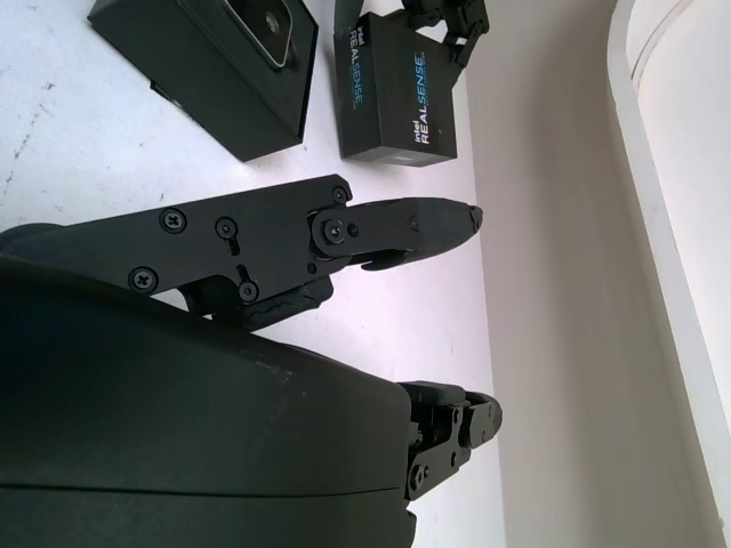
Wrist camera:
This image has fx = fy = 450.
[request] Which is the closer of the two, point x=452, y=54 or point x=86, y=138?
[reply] It looks like point x=86, y=138 is nearer.
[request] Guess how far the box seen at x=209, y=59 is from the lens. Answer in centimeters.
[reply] Approximately 17.3cm.
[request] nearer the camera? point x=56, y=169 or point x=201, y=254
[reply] point x=201, y=254
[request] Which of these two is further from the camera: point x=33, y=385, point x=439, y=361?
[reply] Probably point x=439, y=361.
